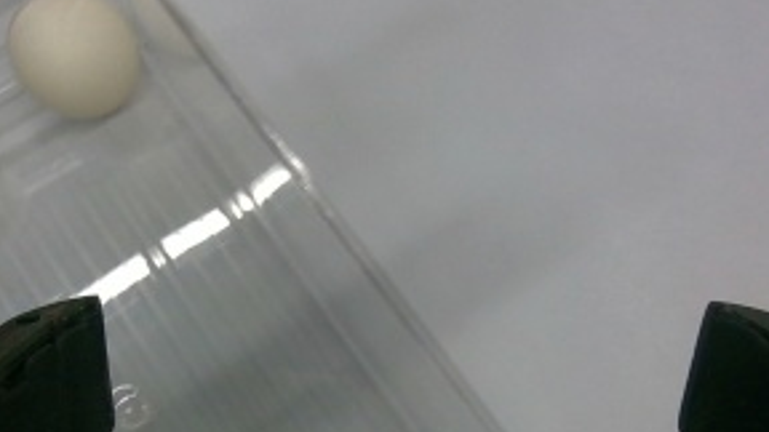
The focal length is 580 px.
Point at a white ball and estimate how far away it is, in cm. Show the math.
Position in the image: (73, 41)
Endpoints: (34, 95), (117, 12)
Apparent span = sqrt((117 - 34)^2 + (95 - 12)^2) = 117 px
True span: about 3.8 cm
Depth = focal length * true span / apparent span = 580 * 3.8 / 117 = 18.8 cm
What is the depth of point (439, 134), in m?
0.221
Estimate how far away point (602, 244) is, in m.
0.217
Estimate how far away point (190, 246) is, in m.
0.210
